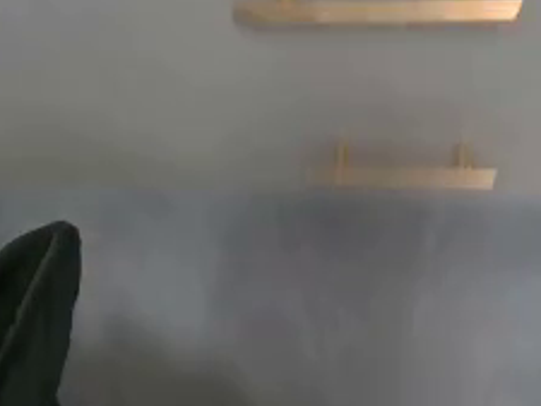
> depth of the point at (241, 272)
(in meters) Leave out the unit.
0.799
> Need depth of the point at (501, 284) from the camera. (in meters) Leave out the unit.
0.742
> Calculate the distance from the point at (354, 332) to the point at (323, 385). (in meters) Leave out the unit.
0.059
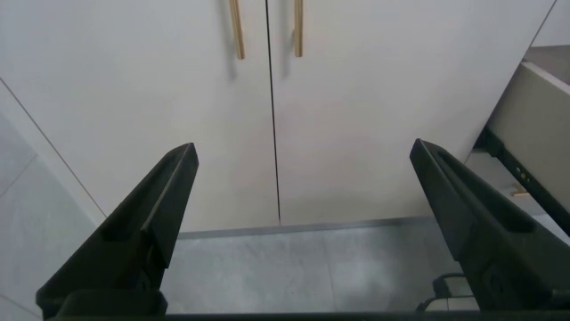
> depth of the cabinet doors at (357, 106)
(in meters) Leave out the unit.
0.481
> Need depth of the point at (443, 72) from the camera. (in meters) Leave out the unit.
0.444
> Calculate the distance from the cabinet doors at (357, 106) to the point at (443, 72). (in meters) Leave out the unit.
0.137
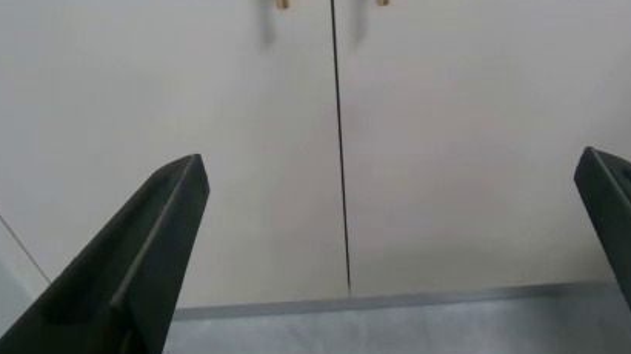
> depth of the closed cupboard doors at (327, 91)
(in meters) Leave out the unit.
0.464
> Need depth of the point at (230, 23) from the camera. (in meters) Leave out the unit.
0.422
> Calculate the distance from the closed cupboard doors at (327, 91) to the point at (26, 79). (in meters) Leave out the unit.
0.261
